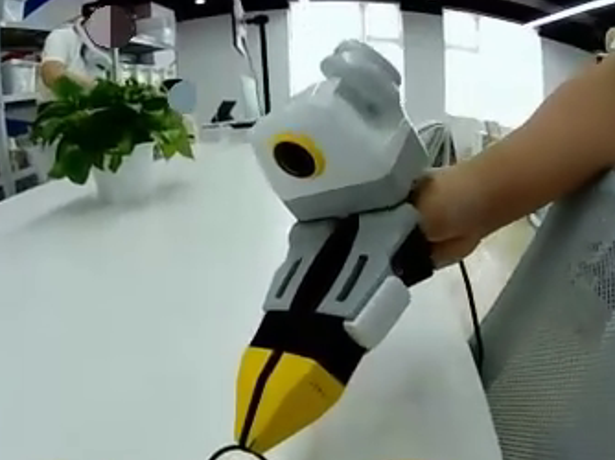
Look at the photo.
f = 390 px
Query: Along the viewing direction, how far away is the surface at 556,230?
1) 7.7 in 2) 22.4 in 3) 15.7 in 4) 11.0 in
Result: 4
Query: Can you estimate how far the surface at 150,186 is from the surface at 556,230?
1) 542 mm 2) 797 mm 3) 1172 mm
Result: 2
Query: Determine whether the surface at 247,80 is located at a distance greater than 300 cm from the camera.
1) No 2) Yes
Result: 1
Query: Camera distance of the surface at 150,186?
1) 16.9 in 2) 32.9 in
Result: 2
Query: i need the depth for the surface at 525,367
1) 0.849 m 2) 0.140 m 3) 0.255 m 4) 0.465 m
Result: 3
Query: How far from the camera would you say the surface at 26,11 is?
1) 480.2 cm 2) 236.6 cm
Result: 2
